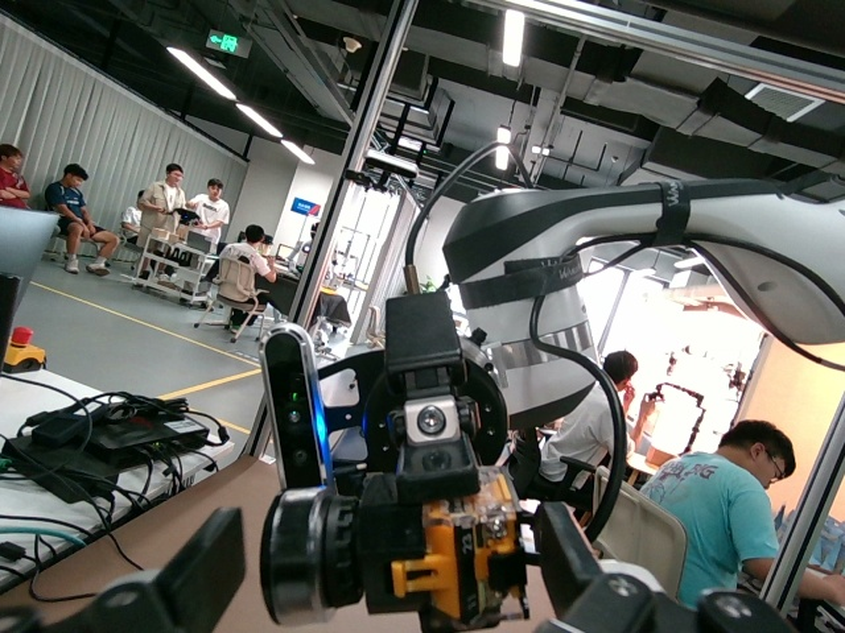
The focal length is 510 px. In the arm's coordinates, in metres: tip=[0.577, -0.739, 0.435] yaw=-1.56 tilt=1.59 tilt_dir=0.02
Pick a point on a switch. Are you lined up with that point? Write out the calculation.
Switch: at (456, 561)
Where the gripper would land if lowered vertically: (394, 515)
Error right in the image ≈ 0.020 m
Error up in the image ≈ -0.020 m
Image right, in the arm's axes = (cos(yaw), sin(yaw)) = (cos(-1.56), sin(-1.56)) = (0.011, -1.000)
Image up, in the arm's axes = (-sin(yaw), cos(yaw)) = (1.000, 0.011)
Move = error right × image right + error up × image up = 0.020 × (0.011, -1.000) + (-0.020) × (1.000, 0.011) = (-0.020, -0.020) m
New position = tip + move = (0.577, -0.739) + (-0.020, -0.020) = (0.557, -0.759) m
Length of the move = √((-0.020)² + (-0.020)²) = 0.028 m
Lined up (within 0.02 m)? 0.028 ≥ 0.02, so no
